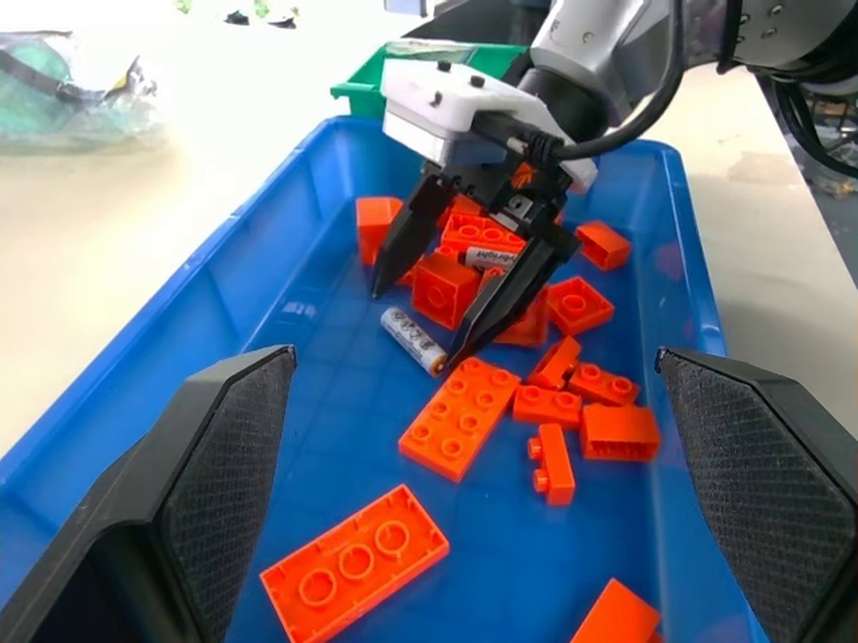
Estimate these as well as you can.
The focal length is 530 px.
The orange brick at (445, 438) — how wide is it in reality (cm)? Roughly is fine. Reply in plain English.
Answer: I'd put it at 3 cm.
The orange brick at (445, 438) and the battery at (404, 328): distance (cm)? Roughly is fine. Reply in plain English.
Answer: About 7 cm apart.
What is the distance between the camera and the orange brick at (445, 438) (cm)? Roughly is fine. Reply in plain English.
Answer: Close to 22 cm.
